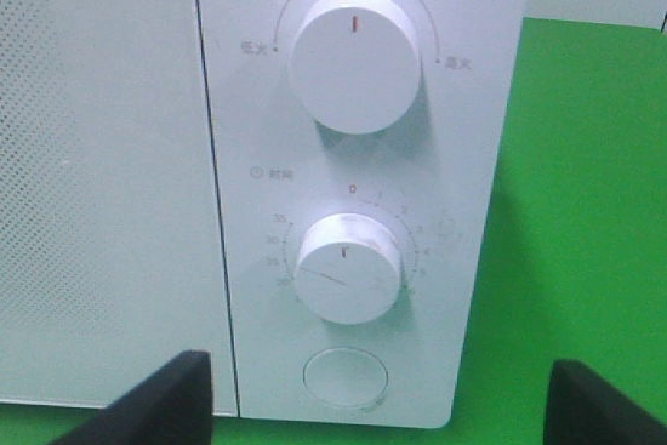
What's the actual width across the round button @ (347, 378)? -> 1.4in wide.
